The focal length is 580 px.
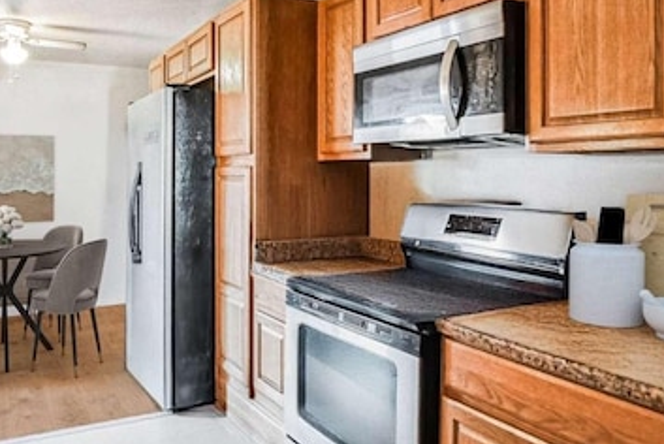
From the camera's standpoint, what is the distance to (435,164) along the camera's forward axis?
2647mm

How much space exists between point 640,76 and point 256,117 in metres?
1.64

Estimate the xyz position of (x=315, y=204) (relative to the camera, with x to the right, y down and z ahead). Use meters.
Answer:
(-0.09, -0.10, 2.91)

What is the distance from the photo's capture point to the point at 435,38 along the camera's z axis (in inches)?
79.4

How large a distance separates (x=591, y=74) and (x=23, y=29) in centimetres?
373

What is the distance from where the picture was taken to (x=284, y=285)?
2.50 meters

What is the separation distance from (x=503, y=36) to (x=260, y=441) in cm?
206

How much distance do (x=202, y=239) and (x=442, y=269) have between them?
1.44 meters

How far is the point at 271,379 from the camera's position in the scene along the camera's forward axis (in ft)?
8.85

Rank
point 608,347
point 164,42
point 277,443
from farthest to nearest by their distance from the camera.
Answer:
point 164,42, point 277,443, point 608,347

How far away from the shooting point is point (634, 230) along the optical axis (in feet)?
5.80

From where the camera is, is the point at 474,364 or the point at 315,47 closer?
the point at 474,364

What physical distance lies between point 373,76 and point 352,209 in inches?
34.9

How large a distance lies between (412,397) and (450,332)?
22 centimetres

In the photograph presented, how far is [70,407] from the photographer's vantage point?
3.20 meters

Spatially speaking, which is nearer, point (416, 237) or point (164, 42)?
point (416, 237)

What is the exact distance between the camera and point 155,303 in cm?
328

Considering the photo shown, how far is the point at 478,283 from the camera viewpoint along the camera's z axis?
7.38 ft

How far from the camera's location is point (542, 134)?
5.91 feet

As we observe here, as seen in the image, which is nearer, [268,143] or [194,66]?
[268,143]

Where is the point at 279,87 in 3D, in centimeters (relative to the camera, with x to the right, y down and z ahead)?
(-26, -65, 272)

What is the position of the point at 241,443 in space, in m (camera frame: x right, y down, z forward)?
(-0.44, 1.05, 2.88)

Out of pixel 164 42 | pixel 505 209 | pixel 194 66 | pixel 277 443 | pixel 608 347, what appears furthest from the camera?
pixel 164 42
